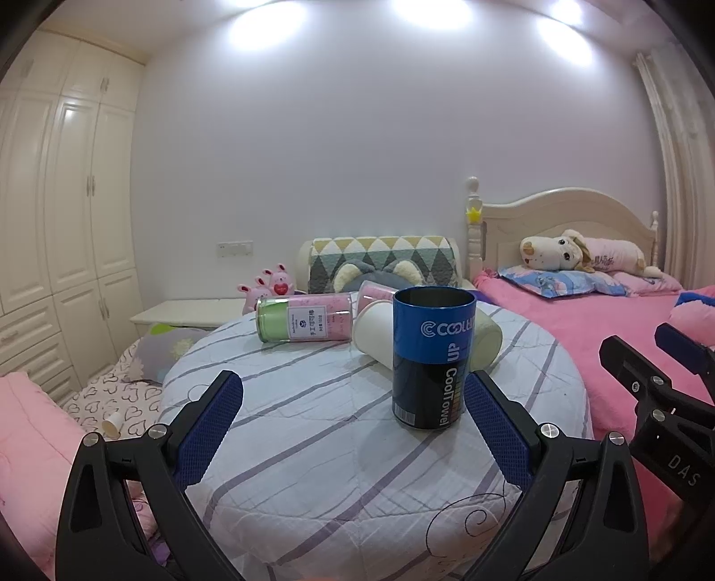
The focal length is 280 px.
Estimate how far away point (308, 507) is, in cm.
13.5
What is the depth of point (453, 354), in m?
0.184
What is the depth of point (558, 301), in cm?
86.7
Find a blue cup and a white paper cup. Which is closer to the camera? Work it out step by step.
Blue cup: pixel (433, 323), depth ≈ 18.0 cm
White paper cup: pixel (371, 327), depth ≈ 30.7 cm
Depths: 18.0 < 30.7
Closer to the camera: blue cup
